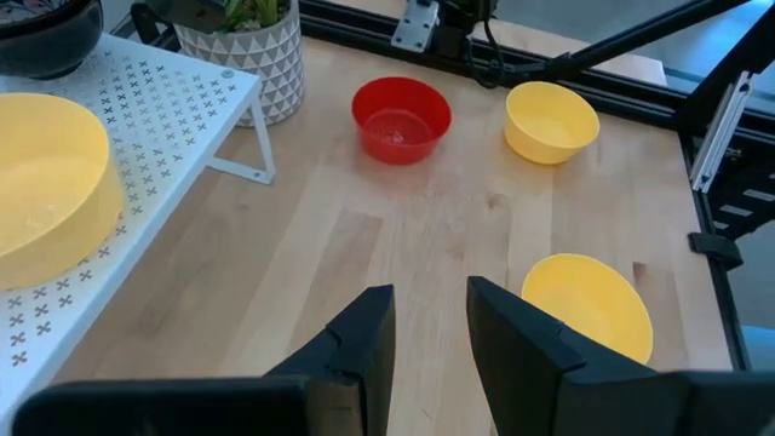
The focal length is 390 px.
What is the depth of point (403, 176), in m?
0.466
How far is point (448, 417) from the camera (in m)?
0.330
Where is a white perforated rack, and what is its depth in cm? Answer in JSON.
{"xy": [167, 101], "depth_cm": 30.5}
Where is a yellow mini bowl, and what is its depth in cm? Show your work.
Pixel: (552, 122)
Edges: (506, 119), (599, 128)
Apparent span = √((599 - 506)² + (128 - 119)²) = 93 px
Real span ≈ 12.0 cm
Depth = focal length × real span / apparent span = 390 × 12.0 / 93 = 50.3 cm
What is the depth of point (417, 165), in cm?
47.7
